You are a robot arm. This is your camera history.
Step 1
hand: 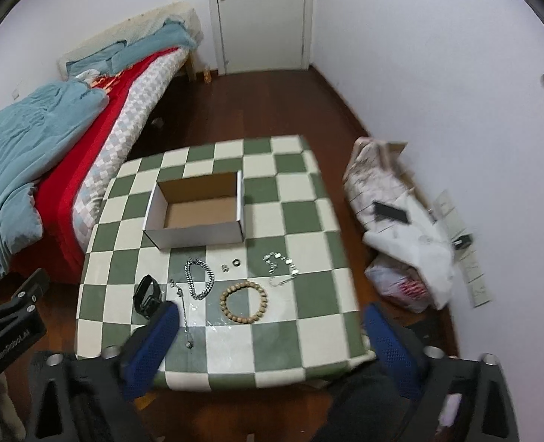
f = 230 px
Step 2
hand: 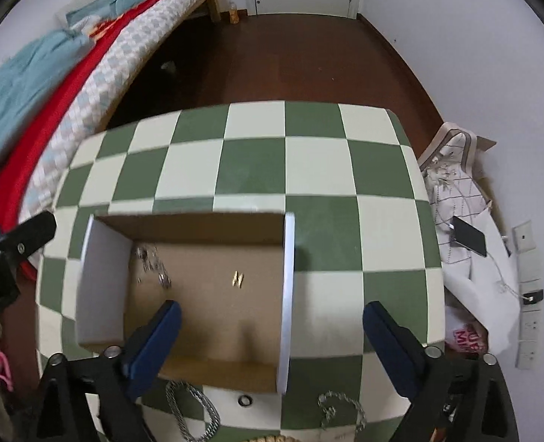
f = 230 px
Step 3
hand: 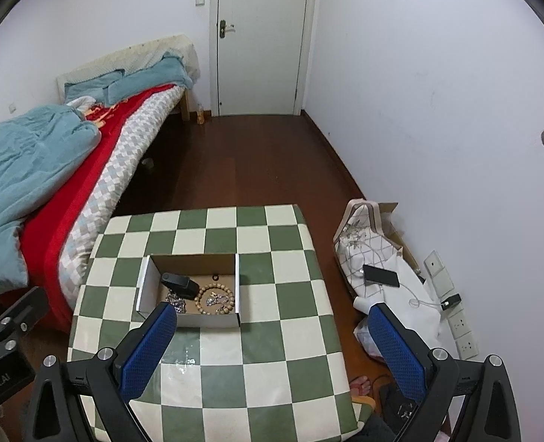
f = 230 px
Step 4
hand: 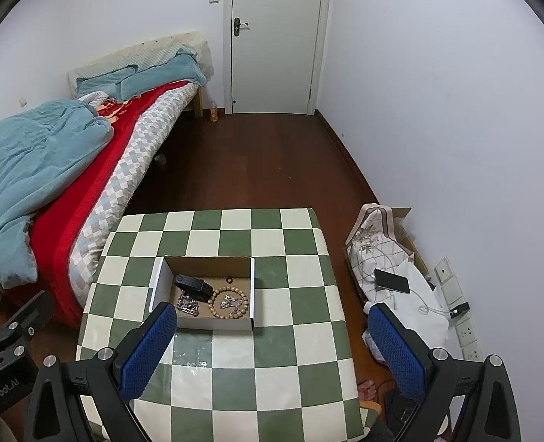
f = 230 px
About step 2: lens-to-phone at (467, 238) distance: 43.2 centimeters
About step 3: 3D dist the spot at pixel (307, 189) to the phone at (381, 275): 77.8 centimeters
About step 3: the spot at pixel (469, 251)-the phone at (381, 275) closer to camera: the spot at pixel (469, 251)
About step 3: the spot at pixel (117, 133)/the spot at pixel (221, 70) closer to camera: the spot at pixel (117, 133)
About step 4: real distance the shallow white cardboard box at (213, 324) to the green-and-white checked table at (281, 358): 13.2 centimeters
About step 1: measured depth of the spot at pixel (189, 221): 45.3 centimeters
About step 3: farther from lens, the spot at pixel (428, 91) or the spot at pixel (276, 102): the spot at pixel (276, 102)
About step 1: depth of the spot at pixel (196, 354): 31.0 centimeters
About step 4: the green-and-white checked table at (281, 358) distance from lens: 35.0 centimeters
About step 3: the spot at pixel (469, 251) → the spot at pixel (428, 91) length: 61.4 centimeters
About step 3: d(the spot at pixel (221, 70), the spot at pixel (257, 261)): 206.5 centimeters
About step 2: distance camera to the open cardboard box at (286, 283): 13.5 centimeters
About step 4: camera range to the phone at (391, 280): 73.2 centimeters
